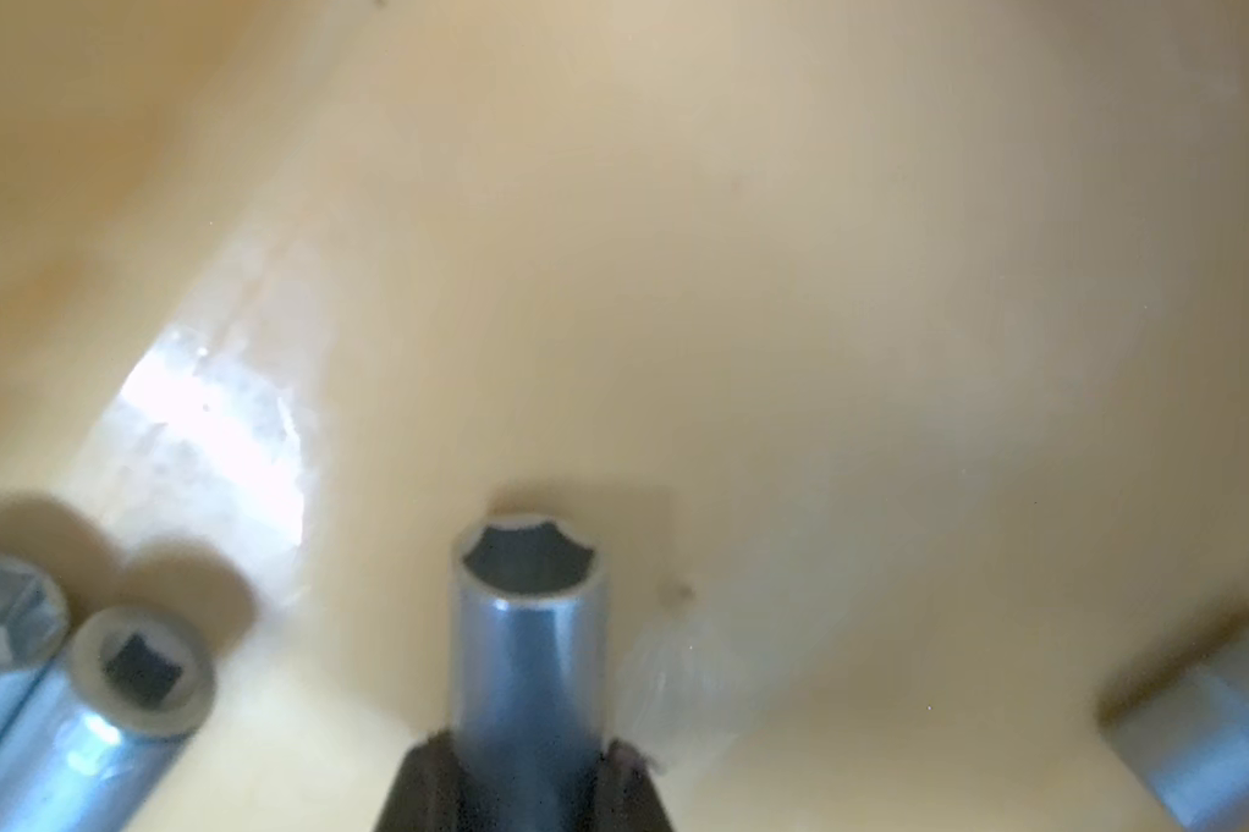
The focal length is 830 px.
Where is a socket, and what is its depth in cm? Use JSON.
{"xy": [524, 675], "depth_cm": 8.4}
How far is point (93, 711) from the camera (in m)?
0.085
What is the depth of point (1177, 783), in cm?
9.4
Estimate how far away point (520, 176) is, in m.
0.083
